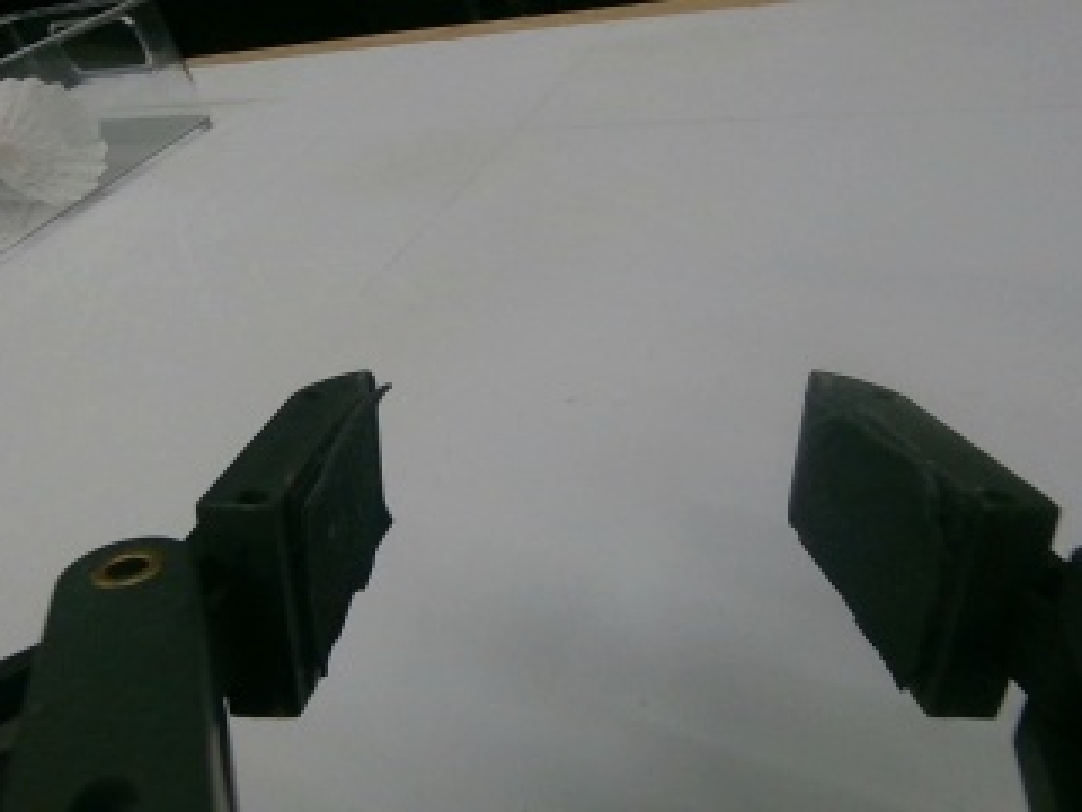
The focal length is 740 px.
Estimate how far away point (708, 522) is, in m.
0.16
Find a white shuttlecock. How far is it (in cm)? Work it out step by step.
Location: (15, 143)
Opposite edges: (8, 197), (19, 79)
Apparent size = √((19 − 8)² + (197 − 79)²) = 119 px
Actual size ≈ 5.7 cm
Depth = focal length × actual size / apparent size = 740 × 5.7 / 119 = 35.4 cm
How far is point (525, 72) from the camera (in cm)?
40.9
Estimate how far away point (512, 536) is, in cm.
16.8
